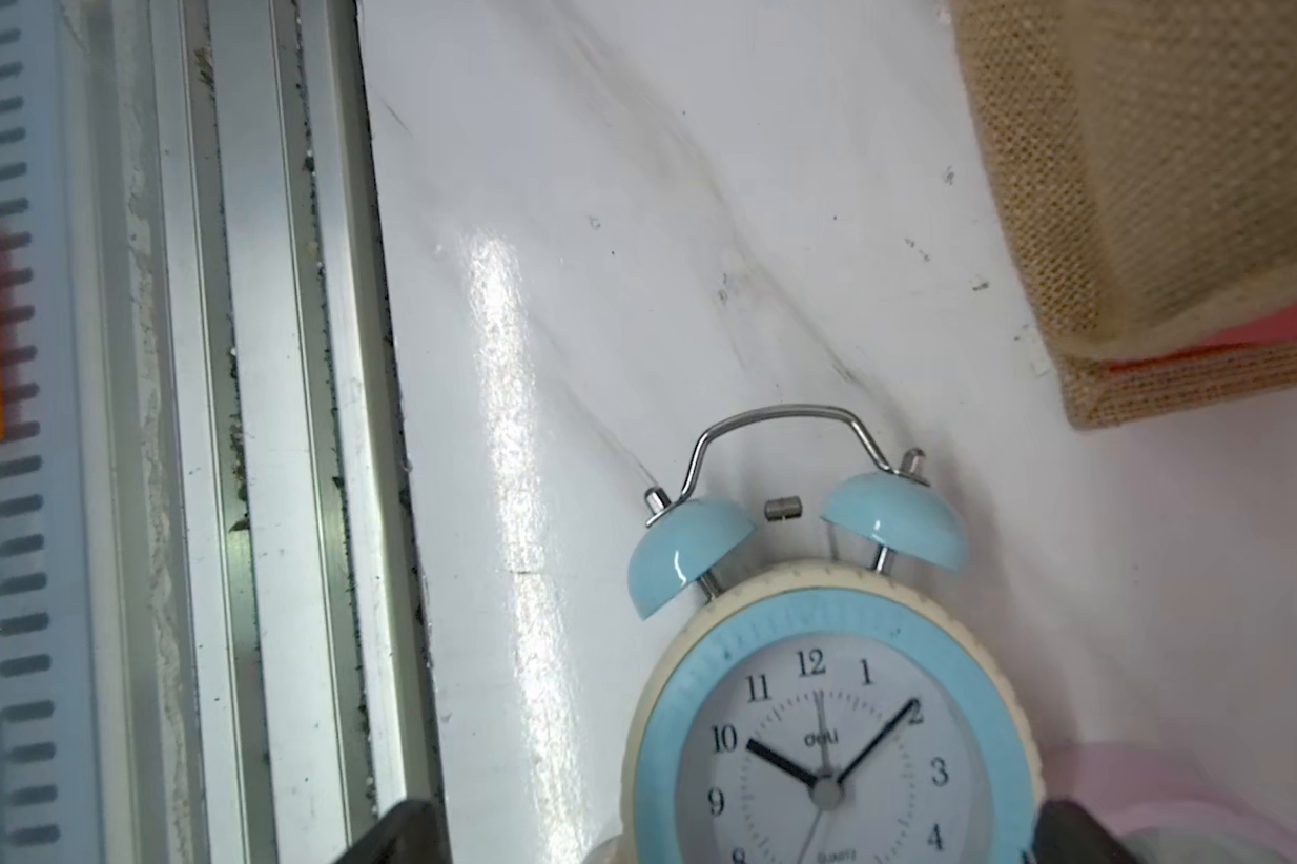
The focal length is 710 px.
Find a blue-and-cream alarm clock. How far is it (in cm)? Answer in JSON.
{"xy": [829, 763], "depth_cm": 14.4}
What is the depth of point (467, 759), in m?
0.20
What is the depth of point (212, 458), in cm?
21.0
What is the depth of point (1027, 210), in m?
0.18
